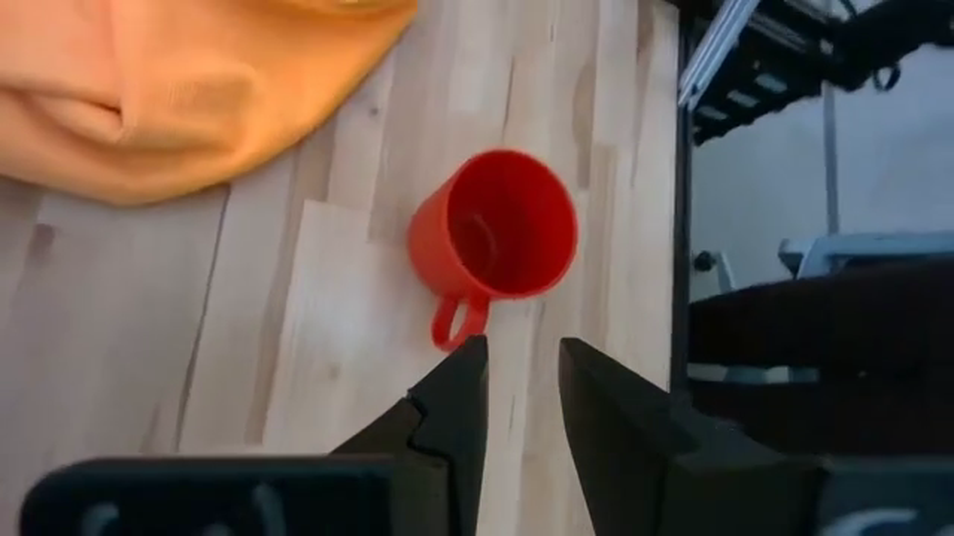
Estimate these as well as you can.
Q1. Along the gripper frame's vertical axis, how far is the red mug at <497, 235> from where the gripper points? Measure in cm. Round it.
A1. 4 down

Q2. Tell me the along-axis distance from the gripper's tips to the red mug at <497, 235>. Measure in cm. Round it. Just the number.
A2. 25

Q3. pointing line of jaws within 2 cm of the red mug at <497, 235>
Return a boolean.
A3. false

